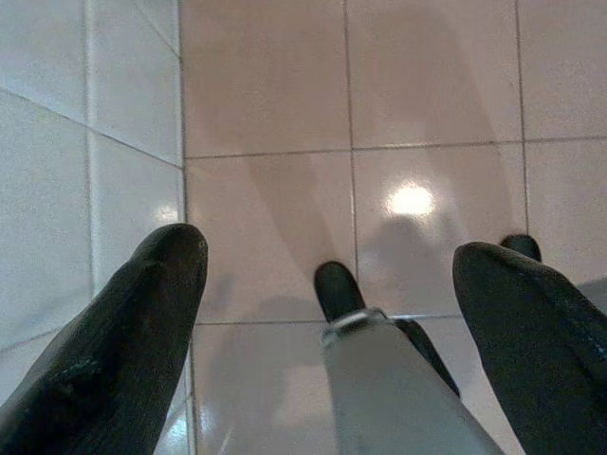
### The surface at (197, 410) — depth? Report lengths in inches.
Around 26 in.

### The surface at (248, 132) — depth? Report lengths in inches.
Around 25 in.

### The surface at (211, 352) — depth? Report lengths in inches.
Around 26 in.

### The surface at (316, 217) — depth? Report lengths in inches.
Around 25 in.

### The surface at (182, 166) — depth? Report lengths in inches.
Around 26 in.

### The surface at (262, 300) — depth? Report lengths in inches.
Around 25 in.

